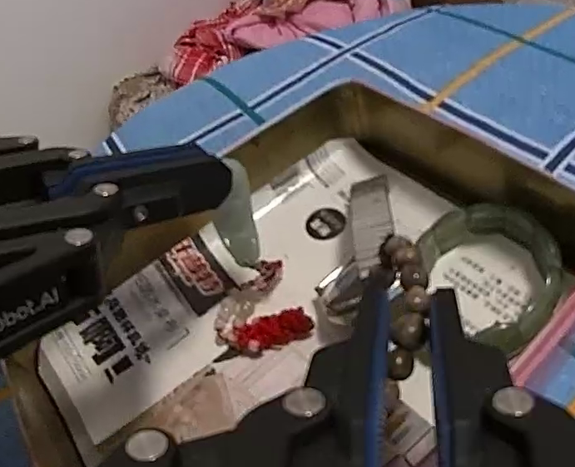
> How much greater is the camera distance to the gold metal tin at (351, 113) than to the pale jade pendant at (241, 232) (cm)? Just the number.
4.8
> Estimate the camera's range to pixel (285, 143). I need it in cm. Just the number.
23.5
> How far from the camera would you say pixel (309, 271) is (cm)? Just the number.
22.0
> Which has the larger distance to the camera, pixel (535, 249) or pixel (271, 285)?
pixel (271, 285)
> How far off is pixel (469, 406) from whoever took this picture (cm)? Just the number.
7.4
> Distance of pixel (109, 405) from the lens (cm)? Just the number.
19.8
